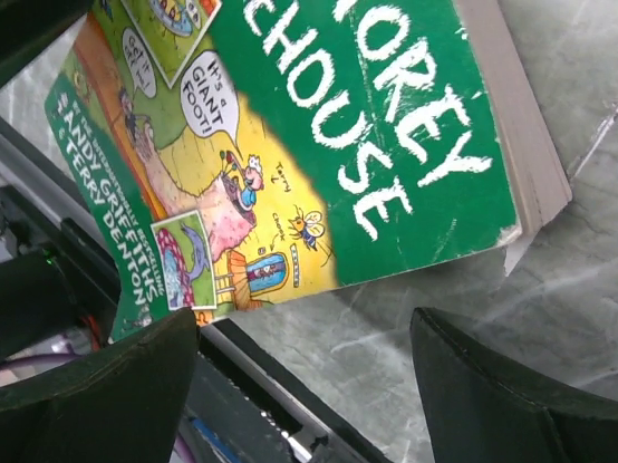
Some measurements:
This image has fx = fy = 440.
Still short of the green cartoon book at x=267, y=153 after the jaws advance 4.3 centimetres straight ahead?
No
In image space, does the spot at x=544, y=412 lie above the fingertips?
No
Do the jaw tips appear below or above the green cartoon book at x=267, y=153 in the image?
Below
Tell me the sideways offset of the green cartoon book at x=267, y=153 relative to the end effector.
1.0 centimetres to the left
